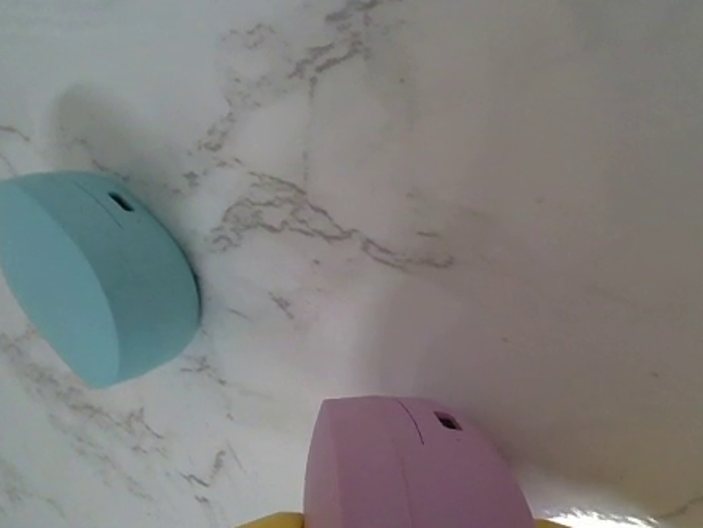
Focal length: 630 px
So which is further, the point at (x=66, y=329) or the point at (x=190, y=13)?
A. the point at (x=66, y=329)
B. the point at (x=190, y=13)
A

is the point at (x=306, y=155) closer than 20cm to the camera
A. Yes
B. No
A

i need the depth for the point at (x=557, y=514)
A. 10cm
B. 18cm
A

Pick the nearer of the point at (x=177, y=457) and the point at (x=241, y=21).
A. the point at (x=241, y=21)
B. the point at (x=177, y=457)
A

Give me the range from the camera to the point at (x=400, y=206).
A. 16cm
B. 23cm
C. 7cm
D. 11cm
D

